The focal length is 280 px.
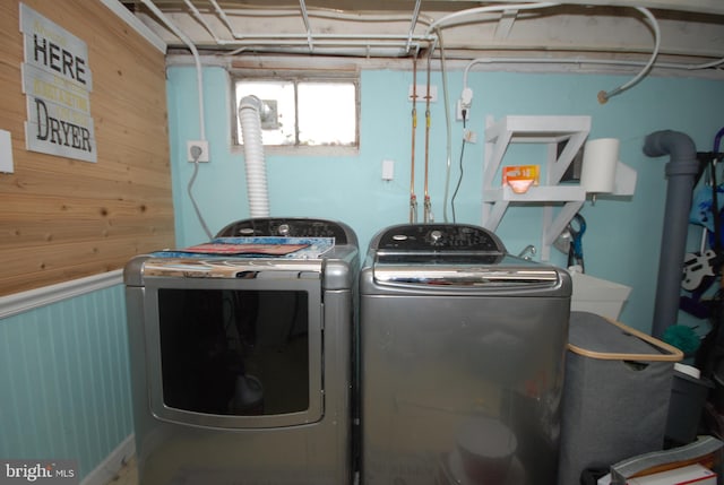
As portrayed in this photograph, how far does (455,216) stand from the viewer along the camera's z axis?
1.68m

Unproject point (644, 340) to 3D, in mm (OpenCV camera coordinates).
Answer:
(1116, 389, 1095)

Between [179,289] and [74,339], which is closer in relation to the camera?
[179,289]

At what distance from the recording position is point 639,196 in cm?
170

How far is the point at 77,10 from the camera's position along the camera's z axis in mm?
1071

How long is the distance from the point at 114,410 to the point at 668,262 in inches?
116

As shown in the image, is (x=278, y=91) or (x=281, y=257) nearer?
(x=281, y=257)

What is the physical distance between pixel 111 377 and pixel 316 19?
6.67 feet

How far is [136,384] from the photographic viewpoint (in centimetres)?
88

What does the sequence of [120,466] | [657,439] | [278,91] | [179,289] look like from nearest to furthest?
1. [179,289]
2. [657,439]
3. [120,466]
4. [278,91]

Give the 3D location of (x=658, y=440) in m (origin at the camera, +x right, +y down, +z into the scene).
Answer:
(1.08, 0.72, 1.00)

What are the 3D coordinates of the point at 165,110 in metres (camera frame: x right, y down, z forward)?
(-1.11, -0.75, 1.57)

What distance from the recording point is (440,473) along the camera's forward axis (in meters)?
0.90

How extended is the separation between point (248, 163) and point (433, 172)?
105 cm

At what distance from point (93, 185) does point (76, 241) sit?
0.24 m

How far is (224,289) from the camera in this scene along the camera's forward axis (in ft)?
2.73

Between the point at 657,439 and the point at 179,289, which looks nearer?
the point at 179,289

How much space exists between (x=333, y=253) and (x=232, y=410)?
0.59m

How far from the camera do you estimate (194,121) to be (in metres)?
1.64

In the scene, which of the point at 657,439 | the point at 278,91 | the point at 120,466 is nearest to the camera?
the point at 657,439

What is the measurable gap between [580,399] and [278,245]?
4.08ft

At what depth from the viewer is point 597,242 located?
172 cm

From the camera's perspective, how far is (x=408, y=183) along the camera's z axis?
1.67 m
